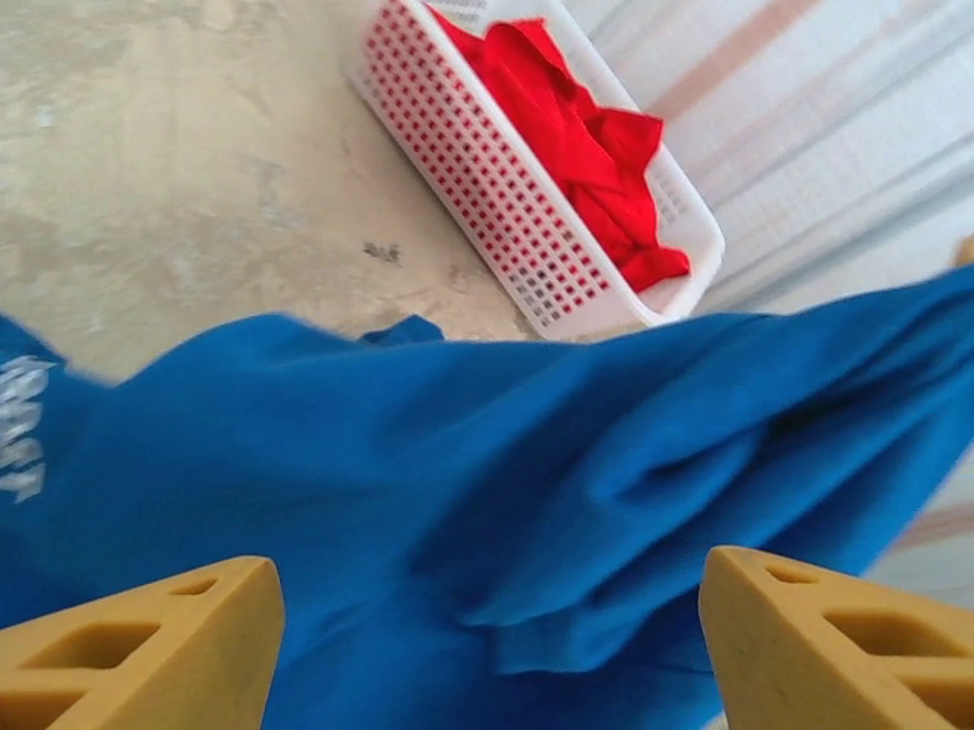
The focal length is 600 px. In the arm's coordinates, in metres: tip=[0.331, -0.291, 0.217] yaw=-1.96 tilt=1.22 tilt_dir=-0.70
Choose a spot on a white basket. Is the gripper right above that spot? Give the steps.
White basket: pixel (502, 198)
Going straight down, the gripper lands at: (140, 706)
Offset right in the picture ≈ 0.119 m
Offset up in the picture ≈ 0.321 m
Picture right, in the arm's axes = (cos(yaw), sin(yaw)) = (cos(-1.96), sin(-1.96)) = (-0.379, -0.925)
Picture up, in the arm's axes = (-sin(yaw), cos(yaw)) = (0.925, -0.379)
Move = offset right × picture right + offset up × picture up = 0.119 × (-0.379, -0.925) + 0.321 × (0.925, -0.379) = (0.252, -0.232) m
New position = tip + move = (0.331, -0.291) + (0.252, -0.232) = (0.583, -0.523) m
Distance to move = √(0.252² + (-0.232)²) = 0.343 m
Lined up (within 0.02 m)? 0.343 ≥ 0.02, so no
